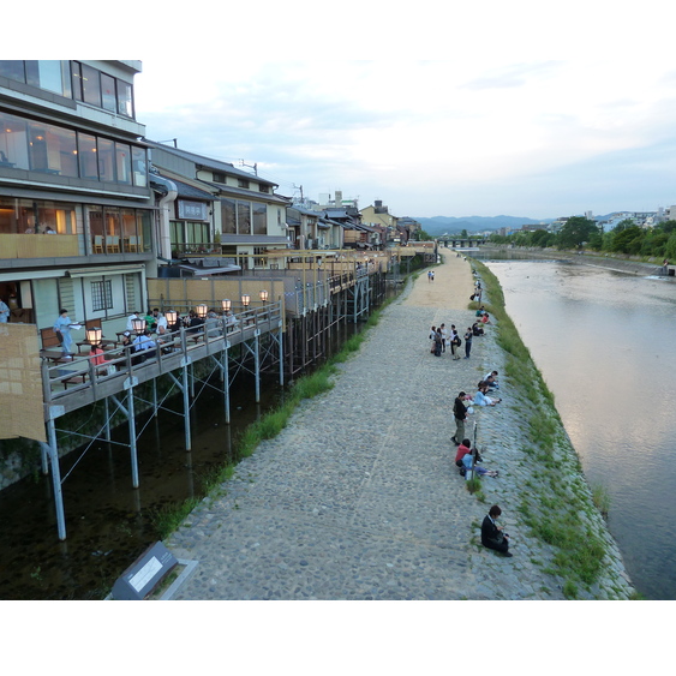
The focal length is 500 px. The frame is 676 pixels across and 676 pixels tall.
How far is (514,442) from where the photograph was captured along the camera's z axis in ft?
48.3

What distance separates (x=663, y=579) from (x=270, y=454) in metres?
9.31

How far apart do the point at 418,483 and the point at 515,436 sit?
4.82m

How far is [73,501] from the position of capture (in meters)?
12.2

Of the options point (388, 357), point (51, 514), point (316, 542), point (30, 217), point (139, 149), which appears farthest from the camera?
point (388, 357)

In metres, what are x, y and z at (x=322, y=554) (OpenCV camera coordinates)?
(-0.29, 4.01, 9.30)

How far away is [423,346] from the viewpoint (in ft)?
86.2

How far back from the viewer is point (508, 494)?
1166cm

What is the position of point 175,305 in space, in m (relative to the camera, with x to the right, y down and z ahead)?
(-6.92, -1.39, 21.11)

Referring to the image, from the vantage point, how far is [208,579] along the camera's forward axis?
336 inches

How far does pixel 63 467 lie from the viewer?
44.8 ft

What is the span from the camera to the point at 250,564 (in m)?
8.96

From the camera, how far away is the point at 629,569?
10773mm

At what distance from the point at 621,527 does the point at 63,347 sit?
15.4 meters

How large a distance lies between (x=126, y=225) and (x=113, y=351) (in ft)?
30.8

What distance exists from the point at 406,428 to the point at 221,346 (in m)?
6.60

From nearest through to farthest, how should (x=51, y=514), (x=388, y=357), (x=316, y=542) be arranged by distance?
(x=316, y=542), (x=51, y=514), (x=388, y=357)

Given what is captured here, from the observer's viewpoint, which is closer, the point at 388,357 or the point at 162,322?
the point at 162,322

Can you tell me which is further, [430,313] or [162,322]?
[430,313]

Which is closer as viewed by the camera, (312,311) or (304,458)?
(304,458)

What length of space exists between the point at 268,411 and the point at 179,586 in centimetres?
1008

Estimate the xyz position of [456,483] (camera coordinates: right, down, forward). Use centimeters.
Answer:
(281, 344, 1190)

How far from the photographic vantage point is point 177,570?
861 centimetres
